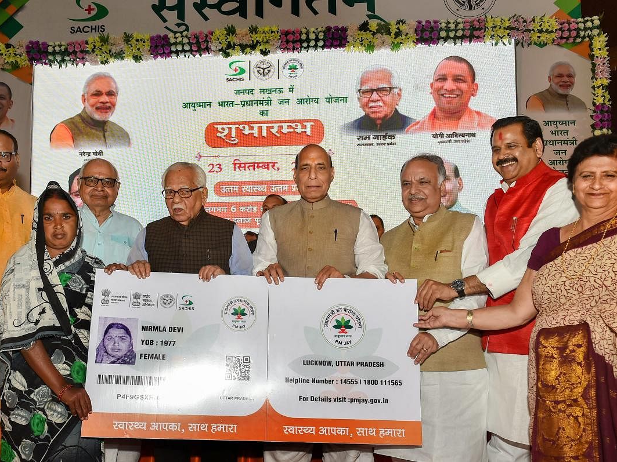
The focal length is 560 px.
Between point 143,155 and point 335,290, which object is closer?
point 335,290

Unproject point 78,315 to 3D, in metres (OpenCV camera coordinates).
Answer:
(-1.39, 0.51, 3.37)

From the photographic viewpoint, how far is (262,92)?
199 inches

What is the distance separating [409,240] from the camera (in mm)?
3666

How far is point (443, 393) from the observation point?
11.2 feet

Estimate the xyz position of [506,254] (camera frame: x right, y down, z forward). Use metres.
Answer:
(1.25, 0.15, 3.53)

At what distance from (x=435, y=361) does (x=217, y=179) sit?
2.62 meters

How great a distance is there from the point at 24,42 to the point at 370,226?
12.7 feet

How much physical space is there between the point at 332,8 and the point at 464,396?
4.06 metres

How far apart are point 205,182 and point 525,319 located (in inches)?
88.2

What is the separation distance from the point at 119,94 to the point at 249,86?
1.21 meters

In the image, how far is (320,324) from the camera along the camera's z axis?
3.32 m

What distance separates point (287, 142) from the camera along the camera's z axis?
5.02m

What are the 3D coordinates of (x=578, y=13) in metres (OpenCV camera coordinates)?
(2.53, -2.05, 5.25)

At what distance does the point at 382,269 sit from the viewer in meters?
3.55

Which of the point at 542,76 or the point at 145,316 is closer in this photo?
the point at 145,316

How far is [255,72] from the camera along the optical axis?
505 centimetres

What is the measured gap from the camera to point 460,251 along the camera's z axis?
3534 millimetres

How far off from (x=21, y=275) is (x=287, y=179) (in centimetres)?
239

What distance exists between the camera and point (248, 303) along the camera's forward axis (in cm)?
337

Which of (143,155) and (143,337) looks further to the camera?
(143,155)
